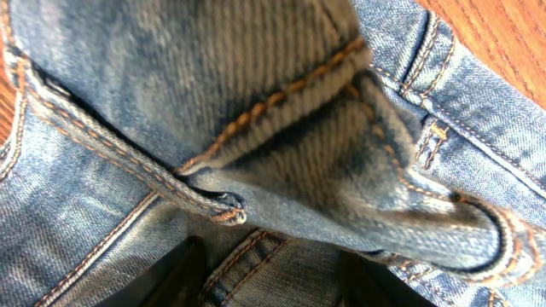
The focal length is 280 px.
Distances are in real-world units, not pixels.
[request] Any idea how far the spot at (234, 212) is from the spot at (237, 257)?
[reply] 1 inch.
[request] Say the depth of the spot at (371, 23).
[reply] 4 inches.
[request] the depth at the spot at (490, 18)?
[reply] 4 inches.
[request] Using depth, how far is the spot at (97, 252) from the spot at (509, 56)?
[reply] 7 inches.
[request] Which is closer to the camera if you compare the spot at (509, 56) and the spot at (234, 212)?
[reply] The spot at (234, 212).
[request] I'm wondering how far the spot at (490, 18) is from the spot at (371, 23).
[reply] 2 inches.
[request] What is the depth value of the spot at (237, 257)?
[reply] 4 inches.
